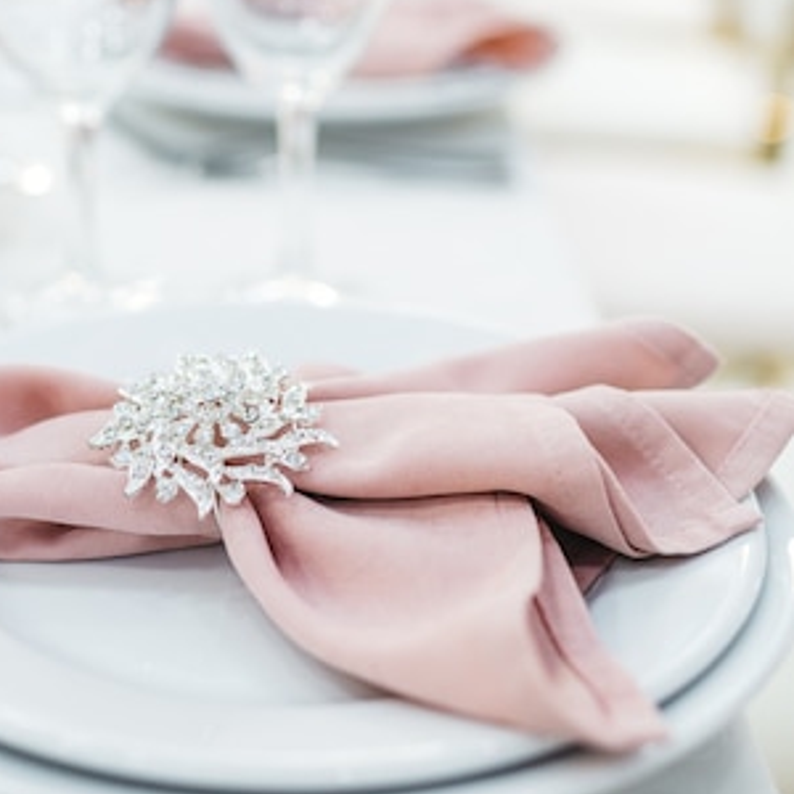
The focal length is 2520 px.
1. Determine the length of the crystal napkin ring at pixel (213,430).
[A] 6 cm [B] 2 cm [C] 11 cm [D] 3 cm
[A] 6 cm
